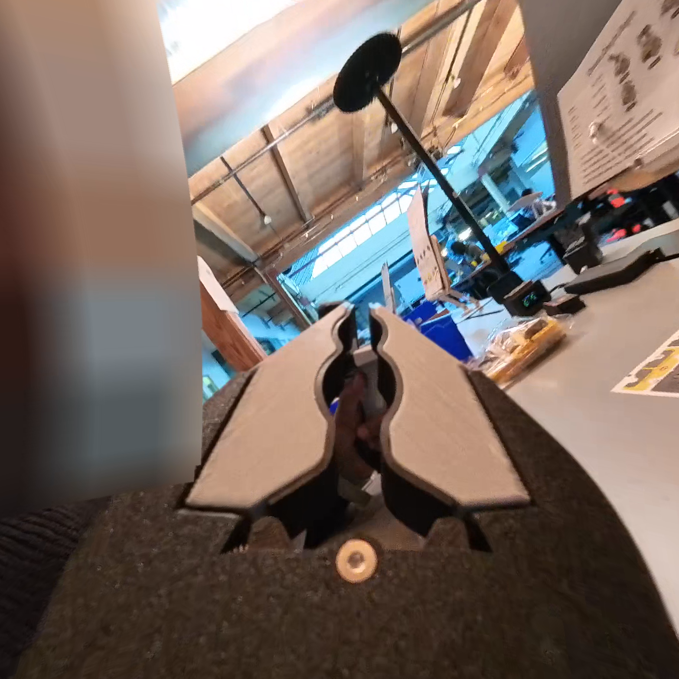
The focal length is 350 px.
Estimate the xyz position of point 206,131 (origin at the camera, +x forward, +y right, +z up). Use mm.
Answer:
(2419, -865, 1381)

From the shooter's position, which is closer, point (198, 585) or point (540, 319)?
point (198, 585)

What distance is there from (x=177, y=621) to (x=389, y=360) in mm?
71

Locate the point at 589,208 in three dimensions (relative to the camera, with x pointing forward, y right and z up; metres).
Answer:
(2.206, 1.689, 0.876)

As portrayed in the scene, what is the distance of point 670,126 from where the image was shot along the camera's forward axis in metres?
0.262

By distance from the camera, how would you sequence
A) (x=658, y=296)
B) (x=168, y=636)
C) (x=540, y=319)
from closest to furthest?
(x=168, y=636)
(x=658, y=296)
(x=540, y=319)

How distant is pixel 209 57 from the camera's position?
2.124 metres

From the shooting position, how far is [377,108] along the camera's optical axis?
4.844 meters

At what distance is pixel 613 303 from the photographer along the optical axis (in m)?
0.436

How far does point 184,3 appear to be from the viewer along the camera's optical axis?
5.976ft

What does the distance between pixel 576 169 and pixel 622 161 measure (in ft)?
0.239

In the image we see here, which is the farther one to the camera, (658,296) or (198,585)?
(658,296)

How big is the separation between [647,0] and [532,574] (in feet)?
1.402

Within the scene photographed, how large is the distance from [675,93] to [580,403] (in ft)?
0.840

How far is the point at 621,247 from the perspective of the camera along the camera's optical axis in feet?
2.117

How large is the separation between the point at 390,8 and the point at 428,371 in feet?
10.862

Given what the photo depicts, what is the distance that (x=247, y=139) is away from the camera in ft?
13.092

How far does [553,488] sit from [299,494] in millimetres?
49

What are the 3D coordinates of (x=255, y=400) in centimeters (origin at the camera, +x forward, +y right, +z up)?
(8.9, -2.0, -1.5)

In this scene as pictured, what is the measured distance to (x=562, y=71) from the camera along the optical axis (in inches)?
14.78

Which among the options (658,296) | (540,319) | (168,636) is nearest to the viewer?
(168,636)

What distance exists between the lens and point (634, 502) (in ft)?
0.583
